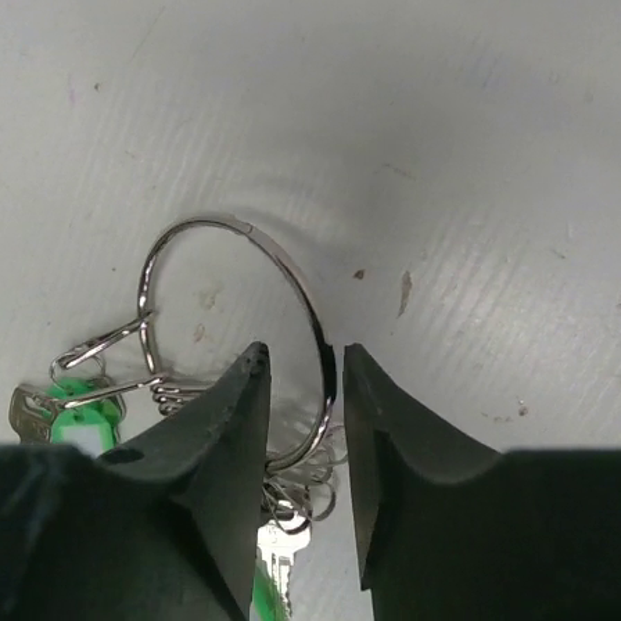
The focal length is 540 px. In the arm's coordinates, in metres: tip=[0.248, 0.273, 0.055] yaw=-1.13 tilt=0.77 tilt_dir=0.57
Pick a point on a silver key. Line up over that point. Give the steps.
Silver key: at (277, 548)
Going straight down, the gripper lands at: (322, 330)
Offset right in the picture ~ -0.016 m
Offset up in the picture ~ -0.083 m
Picture right, in the arm's axes = (cos(yaw), sin(yaw)) = (cos(-1.13), sin(-1.13)) = (0.427, -0.904)
Picture up, in the arm's axes = (-sin(yaw), cos(yaw)) = (0.904, 0.427)
Move = offset right * picture right + offset up * picture up = -0.016 * (0.427, -0.904) + (-0.083) * (0.904, 0.427) = (-0.082, -0.021) m
Target = tip + move = (0.248, 0.273) + (-0.082, -0.021) = (0.166, 0.252) m
Length of the move = sqrt((-0.082)**2 + (-0.021)**2) = 0.085 m
Lined up before moving (within 0.02 m)? 0.085 >= 0.02, so no
